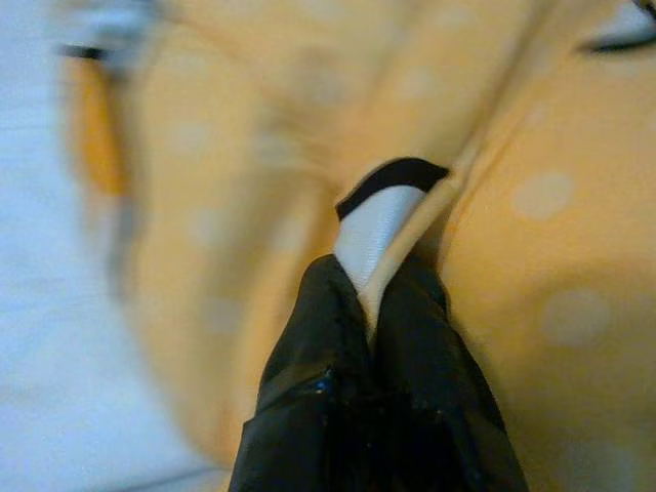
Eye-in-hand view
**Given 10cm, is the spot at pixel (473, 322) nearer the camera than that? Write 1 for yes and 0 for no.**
1

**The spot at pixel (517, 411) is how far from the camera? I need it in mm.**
The depth is 74mm.

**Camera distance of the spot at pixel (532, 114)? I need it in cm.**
It's 9.1cm away.

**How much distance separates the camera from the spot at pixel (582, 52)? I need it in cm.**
Looks like 9.2cm.

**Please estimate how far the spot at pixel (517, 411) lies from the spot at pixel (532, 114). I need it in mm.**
approx 62mm

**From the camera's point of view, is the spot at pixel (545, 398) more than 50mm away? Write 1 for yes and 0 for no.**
1

